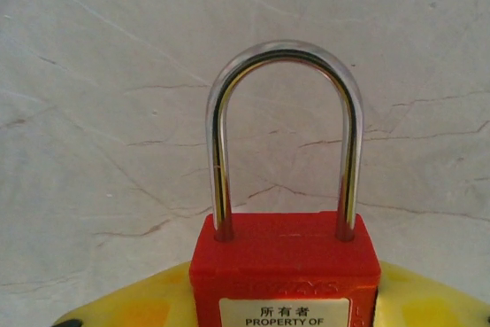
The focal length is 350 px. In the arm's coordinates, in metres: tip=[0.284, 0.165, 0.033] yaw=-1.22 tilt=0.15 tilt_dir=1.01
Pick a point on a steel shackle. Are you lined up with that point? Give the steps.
Steel shackle: pixel (285, 56)
Going straight down, the gripper lands at: (282, 281)
Offset right in the image ≈ 0.001 m
Offset up in the image ≈ 0.058 m
Image right, in the arm's axes = (cos(yaw), sin(yaw)) = (cos(-1.22), sin(-1.22)) = (0.344, -0.939)
Image up, in the arm's axes = (-sin(yaw), cos(yaw)) = (0.939, 0.344)
Move = offset right * image right + offset up * image up = 0.001 * (0.344, -0.939) + 0.058 * (0.939, 0.344) = (0.055, 0.019) m
Target = tip + move = (0.284, 0.165) + (0.055, 0.019) = (0.339, 0.184) m
Distance to move = sqrt(0.055^2 + 0.019^2) = 0.058 m
Lined up (within 0.02 m)? 0.058 >= 0.02, so no
